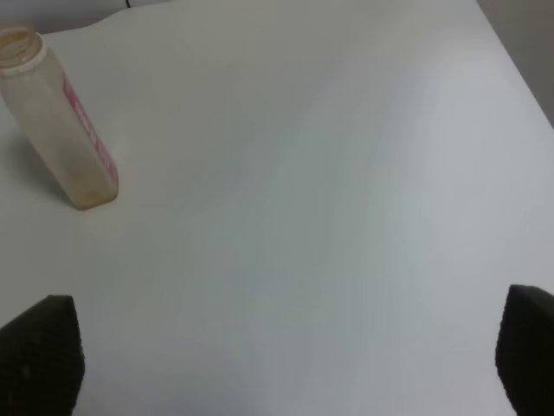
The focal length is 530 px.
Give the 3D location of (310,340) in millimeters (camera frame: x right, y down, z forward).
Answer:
(21, 88, 355)

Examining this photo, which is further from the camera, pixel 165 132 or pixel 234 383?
pixel 165 132

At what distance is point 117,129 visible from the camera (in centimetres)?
49.3

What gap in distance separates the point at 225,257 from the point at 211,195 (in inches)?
2.51

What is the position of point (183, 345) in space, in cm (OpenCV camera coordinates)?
(-6.5, 9.3, 35.8)

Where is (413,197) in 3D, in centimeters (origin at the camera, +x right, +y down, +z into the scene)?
(10.8, -0.9, 42.4)

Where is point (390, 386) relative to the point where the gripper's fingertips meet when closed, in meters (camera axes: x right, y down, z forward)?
(0.068, 0.082, 0.213)

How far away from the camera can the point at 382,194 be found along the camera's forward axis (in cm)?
42.7

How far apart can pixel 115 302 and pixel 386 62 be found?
1.125ft

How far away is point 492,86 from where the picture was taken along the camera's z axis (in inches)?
19.63

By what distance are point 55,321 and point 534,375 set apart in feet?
0.32

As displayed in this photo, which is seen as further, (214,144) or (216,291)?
(214,144)

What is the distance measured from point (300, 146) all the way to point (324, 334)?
0.585 ft

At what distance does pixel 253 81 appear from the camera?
0.53 meters

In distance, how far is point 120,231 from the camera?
420 millimetres

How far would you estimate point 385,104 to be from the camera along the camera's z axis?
0.49 m

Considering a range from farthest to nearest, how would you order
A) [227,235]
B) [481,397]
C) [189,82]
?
[189,82] > [227,235] > [481,397]

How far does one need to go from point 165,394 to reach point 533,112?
0.39 metres

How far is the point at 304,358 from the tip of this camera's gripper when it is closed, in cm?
23.8

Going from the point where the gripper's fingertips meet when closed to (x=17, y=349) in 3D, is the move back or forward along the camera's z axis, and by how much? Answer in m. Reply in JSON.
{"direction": "back", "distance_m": 0.027}

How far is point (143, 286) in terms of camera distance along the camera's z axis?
15.30 inches

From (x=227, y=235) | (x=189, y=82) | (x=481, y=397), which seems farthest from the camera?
(x=189, y=82)

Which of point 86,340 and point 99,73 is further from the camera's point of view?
point 99,73

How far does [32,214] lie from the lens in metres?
0.44

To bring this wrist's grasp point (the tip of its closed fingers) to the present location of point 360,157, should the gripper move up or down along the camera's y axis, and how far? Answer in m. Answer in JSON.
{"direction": "up", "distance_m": 0.074}

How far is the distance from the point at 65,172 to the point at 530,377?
0.36 metres

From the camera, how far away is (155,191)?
44.4 centimetres
